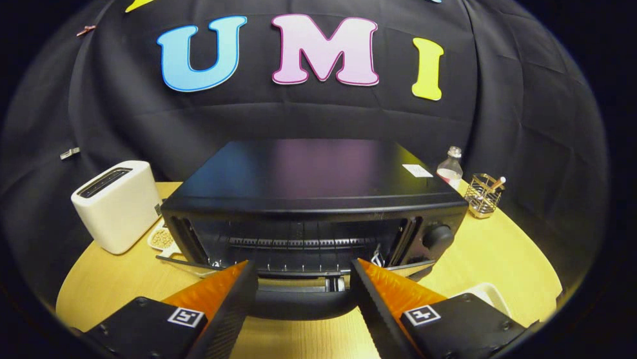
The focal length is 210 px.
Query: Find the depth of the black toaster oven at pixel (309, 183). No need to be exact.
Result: 223 millimeters
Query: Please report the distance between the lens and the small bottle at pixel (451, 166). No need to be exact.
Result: 400 millimeters
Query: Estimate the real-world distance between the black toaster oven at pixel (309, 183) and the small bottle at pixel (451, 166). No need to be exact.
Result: 354 millimeters
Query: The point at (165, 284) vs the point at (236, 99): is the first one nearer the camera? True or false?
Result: true
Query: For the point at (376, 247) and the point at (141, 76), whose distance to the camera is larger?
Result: the point at (141, 76)
